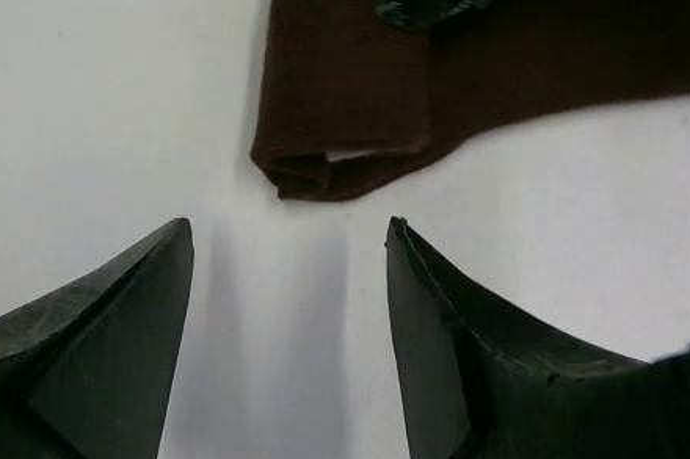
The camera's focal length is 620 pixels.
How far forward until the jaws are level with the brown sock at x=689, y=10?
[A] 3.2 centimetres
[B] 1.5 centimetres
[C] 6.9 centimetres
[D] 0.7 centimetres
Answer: [C]
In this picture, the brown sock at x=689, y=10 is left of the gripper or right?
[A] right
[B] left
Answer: [A]
